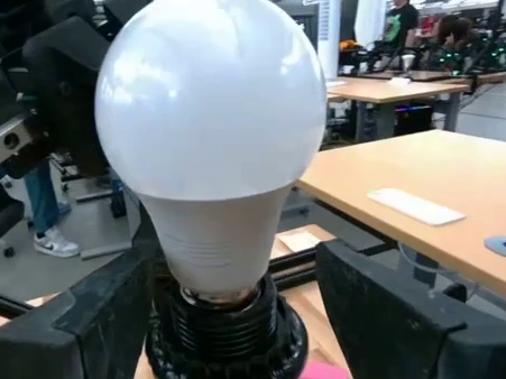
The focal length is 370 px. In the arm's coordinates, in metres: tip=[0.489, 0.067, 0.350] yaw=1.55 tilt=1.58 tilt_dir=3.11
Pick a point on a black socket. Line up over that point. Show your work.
Black socket: pixel (222, 325)
Spot straight below the gripper: (243, 300)
Gap right in the image: about -0.007 m
Gap up in the image: about -0.005 m
Image right, in the arm's axes = (cos(yaw), sin(yaw)) = (cos(1.55), sin(1.55)) = (0.021, 1.000)
Image up, in the arm's axes = (-sin(yaw), cos(yaw)) = (-1.000, 0.021)
Move = gap right * image right + gap up * image up = -0.007 * (0.021, 1.000) + (-0.005) * (-1.000, 0.021) = (0.005, -0.007) m
Goal = tip + move = (0.489, 0.067) + (0.005, -0.007) = (0.494, 0.060) m
Distance to move = sqrt(0.005^2 + (-0.007)^2) = 0.009 m
Lined up before moving (within 0.02 m)? 0.009 < 0.02, so yes
